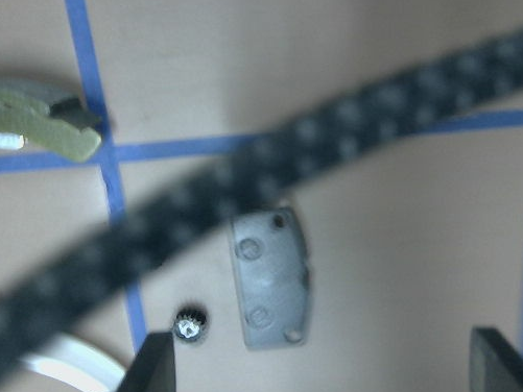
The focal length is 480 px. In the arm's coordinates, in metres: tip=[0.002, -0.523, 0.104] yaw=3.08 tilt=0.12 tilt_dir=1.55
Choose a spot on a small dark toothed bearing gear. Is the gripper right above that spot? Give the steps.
Small dark toothed bearing gear: pixel (189, 325)
Where the gripper would land: (303, 216)
Error right in the image ≈ -0.069 m
Error up in the image ≈ -0.067 m
Image right, in the arm's axes = (cos(yaw), sin(yaw)) = (cos(3.08), sin(3.08)) = (-0.998, 0.062)
Image up, in the arm's axes = (-sin(yaw), cos(yaw)) = (-0.062, -0.998)
Move = error right * image right + error up * image up = -0.069 * (-0.998, 0.062) + (-0.067) * (-0.062, -0.998) = (0.073, 0.063) m
Goal = tip + move = (0.002, -0.523) + (0.073, 0.063) = (0.075, -0.460) m
Length of the move = sqrt(0.073^2 + 0.063^2) = 0.096 m
Lined up (within 0.02 m)? 0.096 >= 0.02, so no
